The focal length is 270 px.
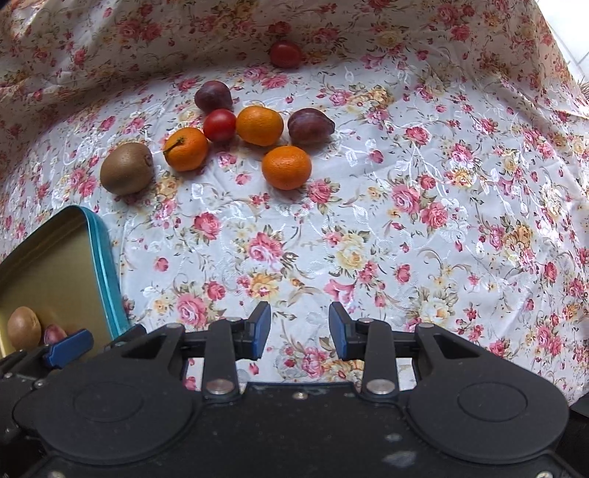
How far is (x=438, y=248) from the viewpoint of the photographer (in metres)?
0.231

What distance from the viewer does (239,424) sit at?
0.148ft

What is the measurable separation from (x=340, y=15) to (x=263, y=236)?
0.259m

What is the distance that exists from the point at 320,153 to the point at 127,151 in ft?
0.610

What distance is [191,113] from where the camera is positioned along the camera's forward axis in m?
0.264

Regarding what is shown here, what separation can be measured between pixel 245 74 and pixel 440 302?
12.55 inches

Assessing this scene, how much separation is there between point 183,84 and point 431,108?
298mm

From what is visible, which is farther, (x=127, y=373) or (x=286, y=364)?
(x=286, y=364)

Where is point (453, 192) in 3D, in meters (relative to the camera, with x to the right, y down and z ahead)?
(0.151, -0.050, 0.243)

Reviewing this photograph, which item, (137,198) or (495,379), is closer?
(495,379)

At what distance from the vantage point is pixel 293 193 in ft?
0.799

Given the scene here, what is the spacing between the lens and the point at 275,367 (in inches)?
8.32

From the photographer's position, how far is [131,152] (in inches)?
8.32

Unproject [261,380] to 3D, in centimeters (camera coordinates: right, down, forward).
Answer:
(-3.5, 11.7, 20.9)

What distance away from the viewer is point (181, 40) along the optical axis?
245mm

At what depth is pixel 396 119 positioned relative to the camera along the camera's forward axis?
0.263 metres

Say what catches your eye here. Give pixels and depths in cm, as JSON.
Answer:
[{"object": "floral cloth", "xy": [405, 220], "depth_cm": 23.7}]

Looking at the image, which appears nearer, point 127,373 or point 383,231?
point 127,373
